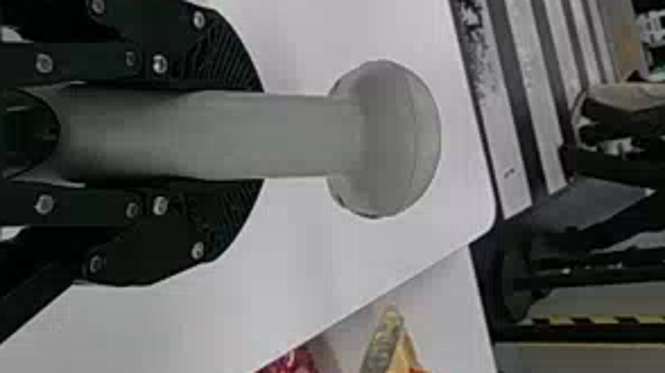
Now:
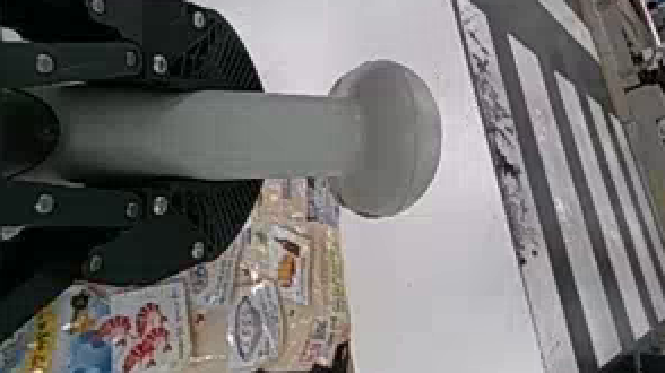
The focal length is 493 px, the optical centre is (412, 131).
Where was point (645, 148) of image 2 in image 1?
[612, 2]
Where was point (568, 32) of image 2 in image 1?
out of view
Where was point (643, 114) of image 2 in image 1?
out of view
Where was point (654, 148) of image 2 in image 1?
[621, 2]
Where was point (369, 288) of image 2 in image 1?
out of view
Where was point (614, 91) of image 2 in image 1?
out of view
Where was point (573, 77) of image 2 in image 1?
out of view
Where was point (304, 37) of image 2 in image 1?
out of view
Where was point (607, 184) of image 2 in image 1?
[570, 31]
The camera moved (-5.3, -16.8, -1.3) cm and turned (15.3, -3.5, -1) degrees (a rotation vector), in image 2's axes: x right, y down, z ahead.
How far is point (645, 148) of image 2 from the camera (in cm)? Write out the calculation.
Same point in image 1: (612, 2)
Lens distortion: small
Corrected for the turn = (612, 2) rotated by (-15.3, 3.5, 1) degrees = (642, 139)
Parallax in y = 139 − 148 = -9 px, too small to triangulate
Estimated depth ≈ 666.3 cm
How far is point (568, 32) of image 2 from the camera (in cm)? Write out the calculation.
Same point in image 1: out of view, so can't triangulate
Estimated depth ≈ 544.3 cm
